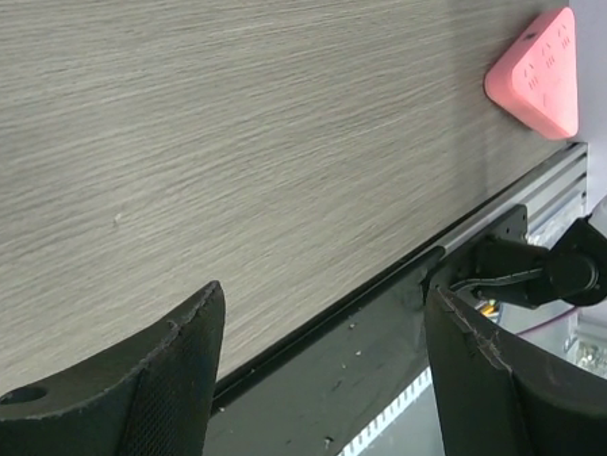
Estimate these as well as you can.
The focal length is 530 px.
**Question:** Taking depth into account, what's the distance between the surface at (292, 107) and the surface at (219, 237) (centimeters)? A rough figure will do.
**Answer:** 9cm

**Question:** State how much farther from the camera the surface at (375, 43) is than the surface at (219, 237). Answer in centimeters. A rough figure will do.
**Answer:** 7cm

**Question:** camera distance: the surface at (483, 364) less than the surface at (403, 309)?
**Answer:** Yes

